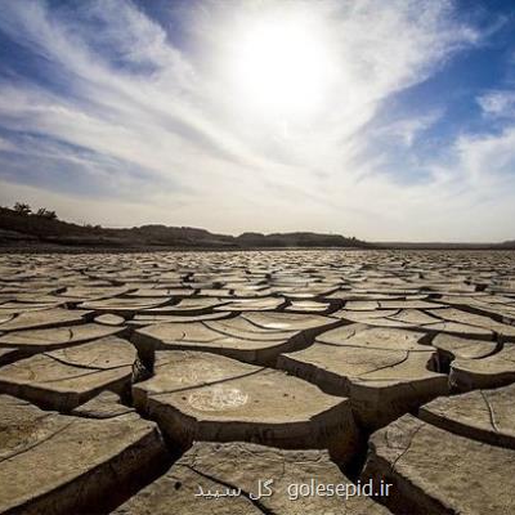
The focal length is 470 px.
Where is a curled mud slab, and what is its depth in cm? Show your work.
Location: (241, 404)
Opposite edges: (138, 384), (354, 428)
Apparent size = sqrt((354 - 138)**2 + (428 - 384)**2) = 220 px
True size ~ 26.0 cm
Depth = focal length * true size / apparent size = 470 * 26.0 / 220 = 55.5 cm
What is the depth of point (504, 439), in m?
0.483
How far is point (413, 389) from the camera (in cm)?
61.0
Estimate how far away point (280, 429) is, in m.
0.498
